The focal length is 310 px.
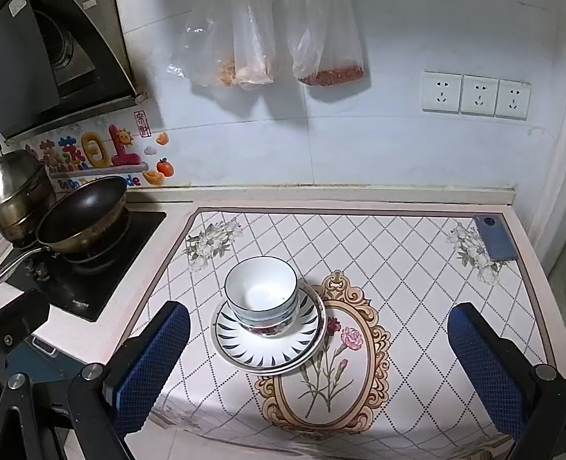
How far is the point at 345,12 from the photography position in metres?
0.483

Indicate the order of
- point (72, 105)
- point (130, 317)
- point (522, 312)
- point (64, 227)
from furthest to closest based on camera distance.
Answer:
point (64, 227), point (72, 105), point (130, 317), point (522, 312)

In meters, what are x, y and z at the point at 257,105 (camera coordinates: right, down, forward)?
(-0.064, -0.288, 0.692)

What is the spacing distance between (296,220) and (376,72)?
1.313 ft

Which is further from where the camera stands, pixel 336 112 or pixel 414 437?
pixel 336 112

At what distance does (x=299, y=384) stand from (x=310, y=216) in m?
0.430

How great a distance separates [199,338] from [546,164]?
859mm

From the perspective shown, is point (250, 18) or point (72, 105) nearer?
point (250, 18)

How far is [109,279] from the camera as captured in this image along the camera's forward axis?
0.708 metres

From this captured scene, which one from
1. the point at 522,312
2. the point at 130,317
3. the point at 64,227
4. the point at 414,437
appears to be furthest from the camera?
the point at 64,227

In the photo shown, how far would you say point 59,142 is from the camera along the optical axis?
903mm

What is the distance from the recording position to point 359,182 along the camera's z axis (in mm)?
775

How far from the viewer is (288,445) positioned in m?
0.513

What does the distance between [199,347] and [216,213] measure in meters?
0.406

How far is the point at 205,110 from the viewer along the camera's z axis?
0.727 meters

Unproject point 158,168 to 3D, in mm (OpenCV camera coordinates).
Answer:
(-381, -180, 888)

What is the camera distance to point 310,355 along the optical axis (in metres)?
0.466

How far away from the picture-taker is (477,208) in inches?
27.40

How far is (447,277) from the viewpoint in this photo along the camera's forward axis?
565mm

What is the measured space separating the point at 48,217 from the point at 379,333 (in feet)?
3.004

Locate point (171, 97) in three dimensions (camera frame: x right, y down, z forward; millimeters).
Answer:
(-293, -330, 718)

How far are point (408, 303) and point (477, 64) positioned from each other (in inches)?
20.30

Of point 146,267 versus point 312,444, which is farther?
point 146,267
